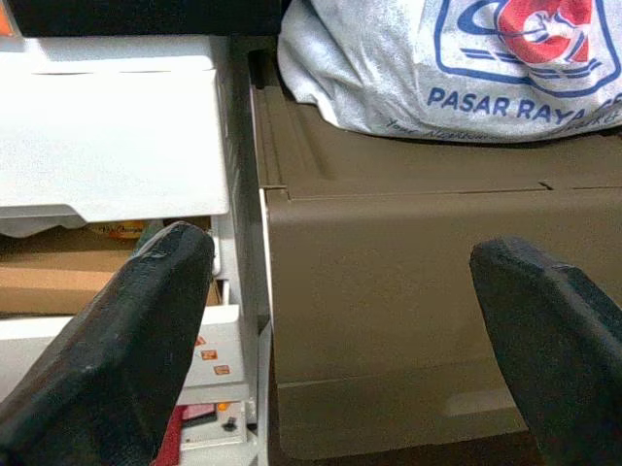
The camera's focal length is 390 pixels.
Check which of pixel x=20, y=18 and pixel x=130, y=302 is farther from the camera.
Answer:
Pixel x=20, y=18
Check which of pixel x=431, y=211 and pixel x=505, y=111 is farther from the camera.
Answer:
Pixel x=505, y=111
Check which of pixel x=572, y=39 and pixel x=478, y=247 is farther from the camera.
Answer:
Pixel x=572, y=39
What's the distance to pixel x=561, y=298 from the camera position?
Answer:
0.068 m
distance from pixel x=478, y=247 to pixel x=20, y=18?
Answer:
0.359 m
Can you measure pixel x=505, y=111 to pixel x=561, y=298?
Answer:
0.277 m
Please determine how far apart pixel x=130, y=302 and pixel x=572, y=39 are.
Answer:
0.328 m
